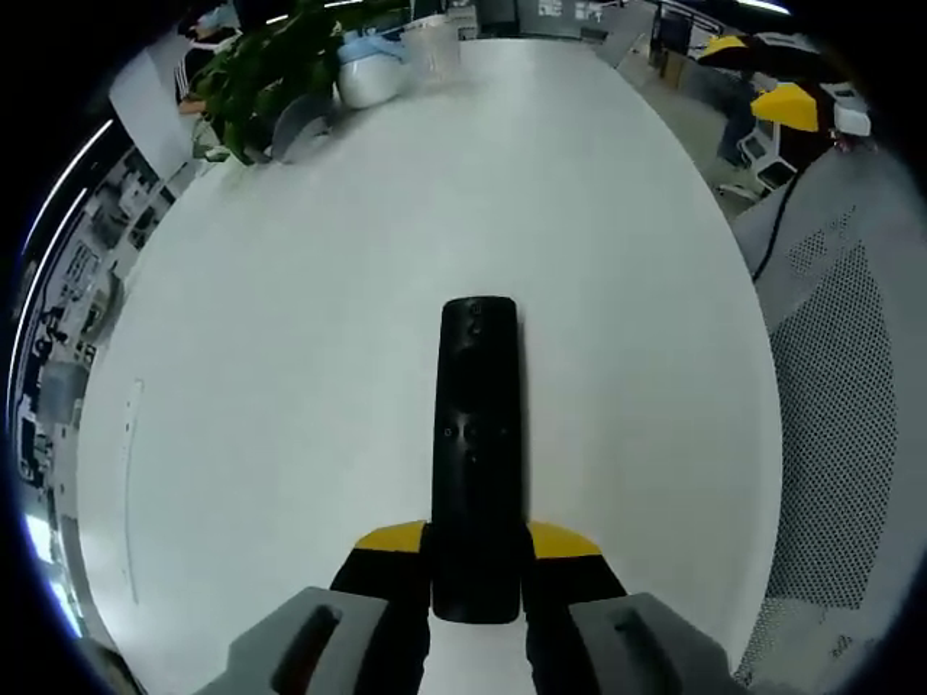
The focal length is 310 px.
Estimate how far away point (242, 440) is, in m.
0.152
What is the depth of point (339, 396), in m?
0.155
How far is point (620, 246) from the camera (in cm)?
17.3
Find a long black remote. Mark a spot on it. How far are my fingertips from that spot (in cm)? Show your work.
Where the fingertips would meet: at (472, 488), depth: about 12.4 cm
Long black remote: at (474, 542), depth: about 10.2 cm
Forward = object depth - fingertip depth = 10.2 - 12.4 = -2.2 cm
Right of the fingertips: about 0.1 cm
Down from the fingertips: about 1.4 cm
Distance = sqrt(forward^2 + right^2 + down^2) = sqrt((-2.2)^2 + 0.1^2 + 1.4^2) = 2.6 cm
